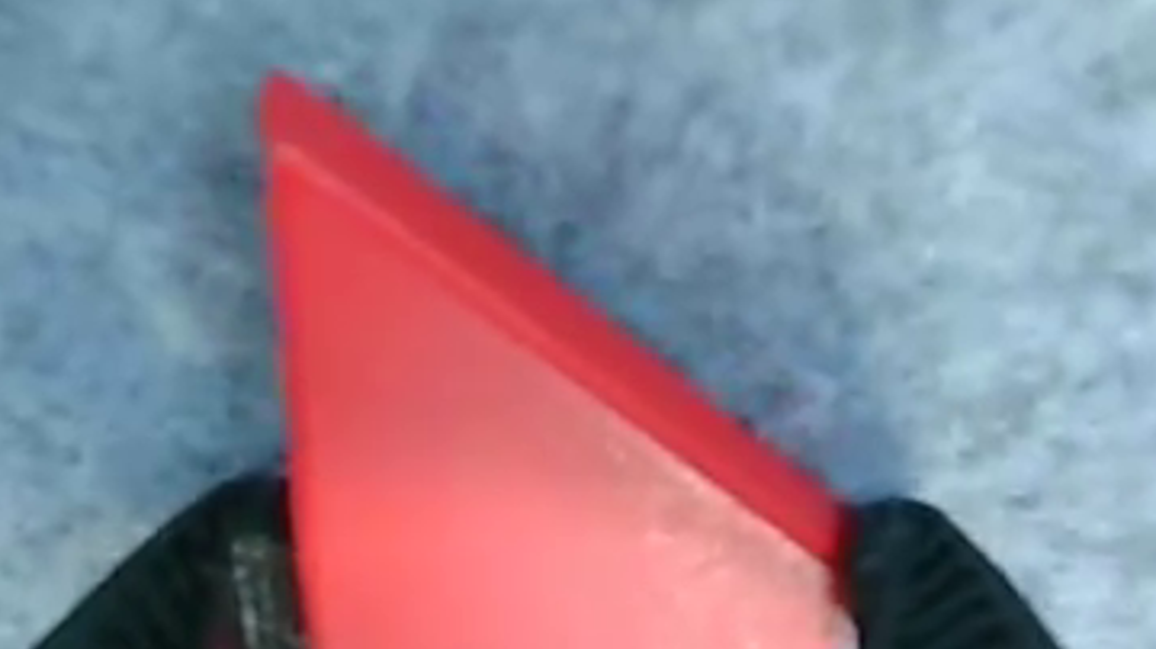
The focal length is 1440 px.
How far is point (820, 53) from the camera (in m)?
0.096
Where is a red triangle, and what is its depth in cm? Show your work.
Location: (557, 567)
Opposite edges: (293, 516), (795, 468)
Apparent size = sqrt((795 - 293)**2 + (516 - 468)**2) = 504 px
Actual size ~ 3.8 cm
Depth = focal length * actual size / apparent size = 1440 * 3.8 / 504 = 10.9 cm
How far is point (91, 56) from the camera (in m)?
0.096
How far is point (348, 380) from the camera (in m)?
0.099
